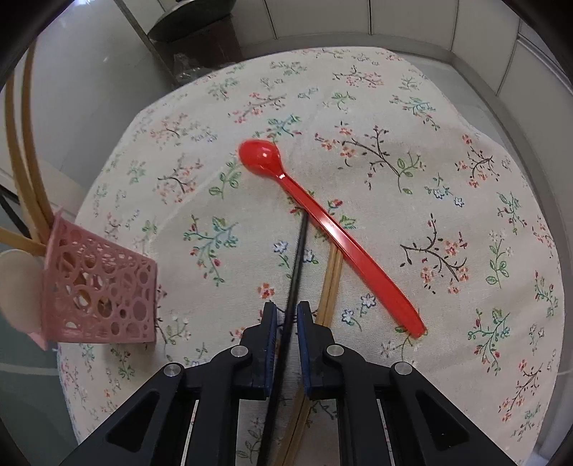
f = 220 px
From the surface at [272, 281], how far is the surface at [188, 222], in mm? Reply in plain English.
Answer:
It's about 83 mm.
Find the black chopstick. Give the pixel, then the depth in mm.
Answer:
[297, 265], 135 mm
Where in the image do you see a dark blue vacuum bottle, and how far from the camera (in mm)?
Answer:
I can't see the dark blue vacuum bottle here.
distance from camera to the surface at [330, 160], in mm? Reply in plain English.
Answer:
It's roughly 148 mm from the lens.
